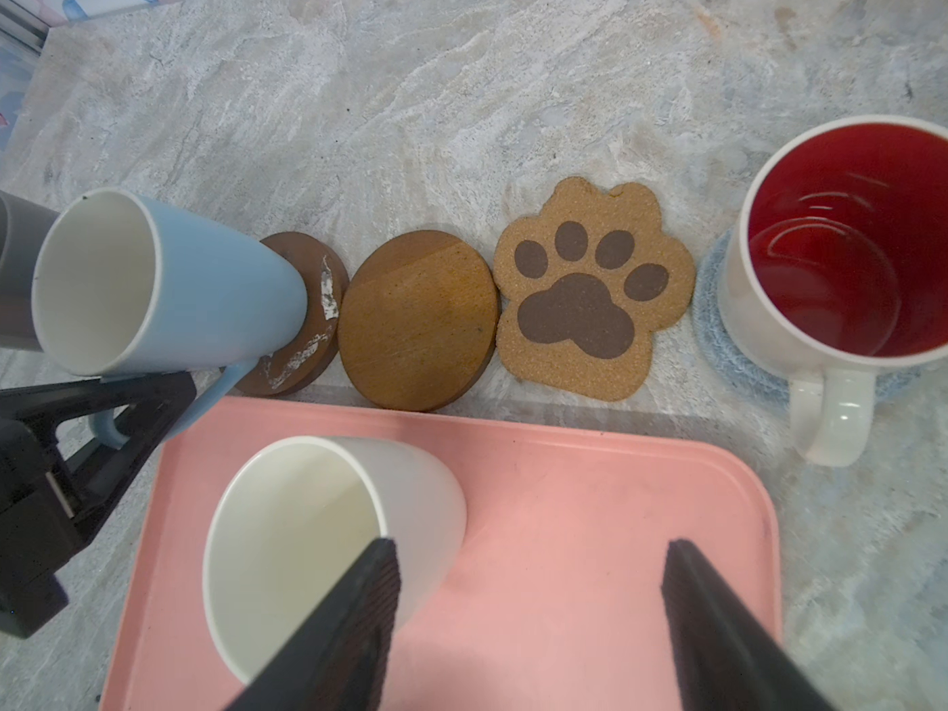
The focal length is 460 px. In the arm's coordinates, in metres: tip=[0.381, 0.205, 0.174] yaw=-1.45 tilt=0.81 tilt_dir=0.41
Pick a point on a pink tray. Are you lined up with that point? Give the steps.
Pink tray: pixel (583, 517)
Spot straight below the gripper: (608, 497)
Gap right in the image ~ -0.013 m
Gap up in the image ~ -0.009 m
Image right, in the arm's axes = (cos(yaw), sin(yaw)) = (cos(-1.45), sin(-1.45)) = (0.121, -0.993)
Image up, in the arm's axes = (-sin(yaw), cos(yaw)) = (0.993, 0.121)
Move = gap right * image right + gap up * image up = -0.013 * (0.121, -0.993) + (-0.009) * (0.993, 0.121) = (-0.011, 0.012) m
New position = tip + move = (0.381, 0.205) + (-0.011, 0.012) = (0.370, 0.217) m
Length of the move = sqrt((-0.011)**2 + 0.012**2) = 0.016 m
Lined up (within 0.02 m)? 0.016 < 0.02, so yes
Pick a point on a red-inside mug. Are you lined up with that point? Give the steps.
Red-inside mug: pixel (877, 251)
Spot straight below the gripper: (608, 497)
Gap right in the image ~ 0.135 m
Gap up in the image ~ 0.106 m
Image right, in the arm's axes = (cos(yaw), sin(yaw)) = (cos(-1.45), sin(-1.45)) = (0.121, -0.993)
Image up, in the arm's axes = (-sin(yaw), cos(yaw)) = (0.993, 0.121)
Move = gap right * image right + gap up * image up = 0.135 * (0.121, -0.993) + 0.106 * (0.993, 0.121) = (0.122, -0.121) m
New position = tip + move = (0.381, 0.205) + (0.122, -0.121) = (0.503, 0.084) m
Length of the move = sqrt(0.122**2 + (-0.121)**2) = 0.172 m
Lined up (within 0.02 m)? 0.172 >= 0.02, so no
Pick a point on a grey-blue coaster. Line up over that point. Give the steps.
Grey-blue coaster: pixel (715, 320)
Spot straight below the gripper: (608, 497)
Gap right in the image ~ 0.060 m
Gap up in the image ~ 0.083 m
Image right, in the arm's axes = (cos(yaw), sin(yaw)) = (cos(-1.45), sin(-1.45)) = (0.121, -0.993)
Image up, in the arm's axes = (-sin(yaw), cos(yaw)) = (0.993, 0.121)
Move = gap right * image right + gap up * image up = 0.060 * (0.121, -0.993) + 0.083 * (0.993, 0.121) = (0.090, -0.050) m
New position = tip + move = (0.381, 0.205) + (0.090, -0.050) = (0.471, 0.155) m
Length of the move = sqrt(0.090**2 + (-0.050)**2) = 0.103 m
Lined up before the move (within 0.02 m)? 0.103 >= 0.02, so no
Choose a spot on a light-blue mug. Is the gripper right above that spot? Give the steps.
Light-blue mug: pixel (153, 292)
Spot straight below the gripper: (608, 497)
Gap right in the image ~ -0.187 m
Gap up in the image ~ 0.087 m
Image right, in the arm's axes = (cos(yaw), sin(yaw)) = (cos(-1.45), sin(-1.45)) = (0.121, -0.993)
Image up, in the arm's axes = (-sin(yaw), cos(yaw)) = (0.993, 0.121)
Move = gap right * image right + gap up * image up = -0.187 * (0.121, -0.993) + 0.087 * (0.993, 0.121) = (0.064, 0.196) m
New position = tip + move = (0.381, 0.205) + (0.064, 0.196) = (0.445, 0.401) m
Length of the move = sqrt(0.064**2 + 0.196**2) = 0.206 m
Lined up (within 0.02 m)? 0.206 >= 0.02, so no
